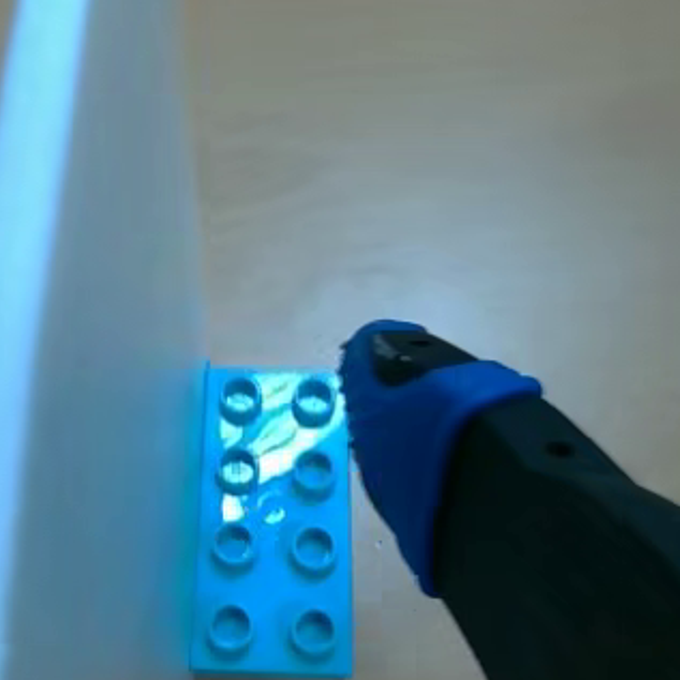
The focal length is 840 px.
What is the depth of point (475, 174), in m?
0.25
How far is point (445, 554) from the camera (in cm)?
11.8
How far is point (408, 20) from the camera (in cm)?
28.0
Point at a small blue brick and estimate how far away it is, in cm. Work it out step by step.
Location: (275, 554)
Edge pixels: (269, 674), (282, 372)
Apparent span = √((282 − 269)² + (674 − 372)²) = 302 px
True span ≈ 6.4 cm
Distance from the camera = focal length × true span ÷ apparent span = 840 × 6.4 ÷ 302 = 17.8 cm
